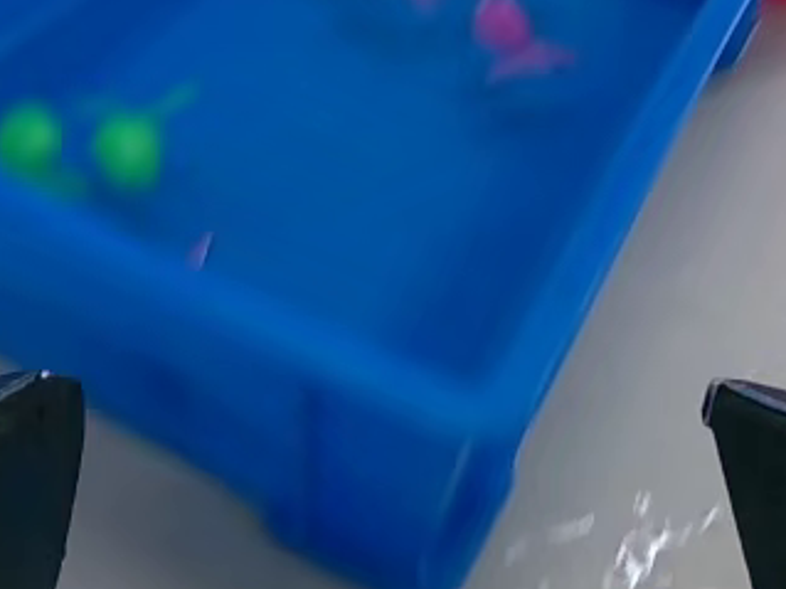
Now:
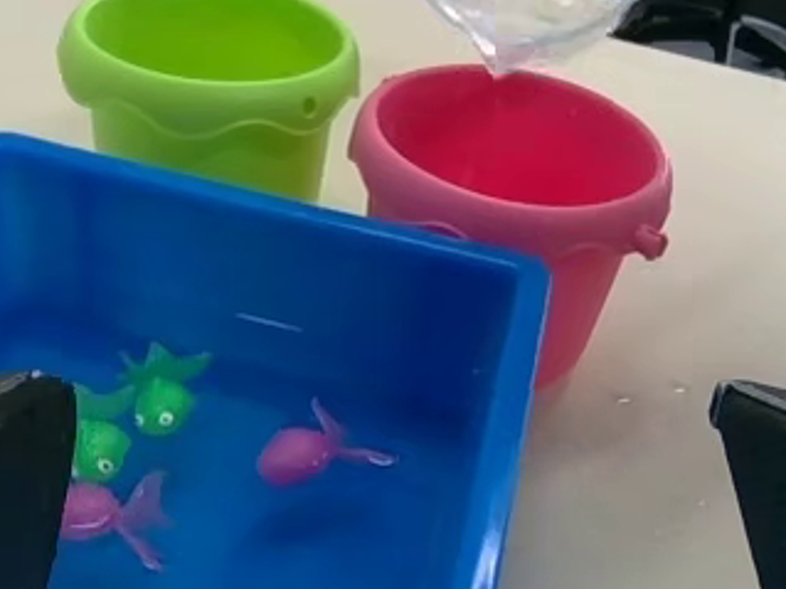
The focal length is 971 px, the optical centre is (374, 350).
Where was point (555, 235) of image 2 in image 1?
out of view
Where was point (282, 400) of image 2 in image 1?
out of view
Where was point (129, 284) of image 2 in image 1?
out of view
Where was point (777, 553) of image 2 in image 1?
on the gripper
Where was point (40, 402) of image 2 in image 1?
on the gripper
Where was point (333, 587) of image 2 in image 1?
[610, 75]
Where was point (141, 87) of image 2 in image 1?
out of view
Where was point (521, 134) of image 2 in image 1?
out of view
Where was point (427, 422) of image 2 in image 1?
out of view
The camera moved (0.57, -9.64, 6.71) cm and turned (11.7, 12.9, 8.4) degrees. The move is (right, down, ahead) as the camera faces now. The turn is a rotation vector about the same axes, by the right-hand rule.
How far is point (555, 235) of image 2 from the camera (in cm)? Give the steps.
Same point in image 1: out of view, so can't triangulate
Depth ≈ 31.2 cm
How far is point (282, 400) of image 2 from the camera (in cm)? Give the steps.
Same point in image 1: out of view, so can't triangulate
Depth ≈ 33.2 cm
